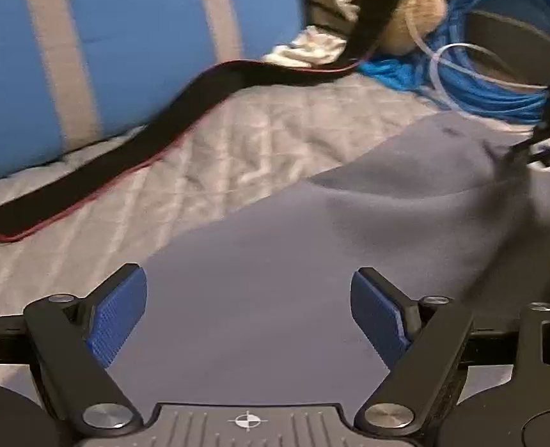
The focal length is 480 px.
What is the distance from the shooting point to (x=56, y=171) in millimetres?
466

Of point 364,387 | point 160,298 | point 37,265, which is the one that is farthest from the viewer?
point 37,265

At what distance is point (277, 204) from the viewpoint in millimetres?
376

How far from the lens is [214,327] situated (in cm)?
29.2

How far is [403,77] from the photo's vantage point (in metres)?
0.645

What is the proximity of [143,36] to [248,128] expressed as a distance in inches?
6.51

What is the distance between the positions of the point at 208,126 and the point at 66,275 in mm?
237

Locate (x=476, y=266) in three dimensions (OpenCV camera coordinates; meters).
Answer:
(0.149, 0.034, 0.330)

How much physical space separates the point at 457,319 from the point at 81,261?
34.0 cm

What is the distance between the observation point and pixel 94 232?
0.403 m

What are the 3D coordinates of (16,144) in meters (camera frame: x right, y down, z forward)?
(-0.270, -0.077, 0.443)

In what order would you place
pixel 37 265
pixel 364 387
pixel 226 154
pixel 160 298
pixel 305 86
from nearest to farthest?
1. pixel 364 387
2. pixel 160 298
3. pixel 37 265
4. pixel 226 154
5. pixel 305 86

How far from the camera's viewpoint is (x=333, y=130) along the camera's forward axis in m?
0.523

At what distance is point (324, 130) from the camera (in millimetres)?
521

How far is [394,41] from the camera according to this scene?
0.654 meters

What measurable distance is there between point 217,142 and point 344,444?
1.518 feet

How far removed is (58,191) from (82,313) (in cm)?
37.6

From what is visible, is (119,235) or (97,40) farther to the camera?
(97,40)

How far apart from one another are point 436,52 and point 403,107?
13.5cm

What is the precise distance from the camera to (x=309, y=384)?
0.868ft

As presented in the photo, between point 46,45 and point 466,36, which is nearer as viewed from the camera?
point 46,45

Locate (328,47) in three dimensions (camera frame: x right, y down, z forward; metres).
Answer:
(0.080, -0.254, 0.658)

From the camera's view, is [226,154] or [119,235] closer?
[119,235]
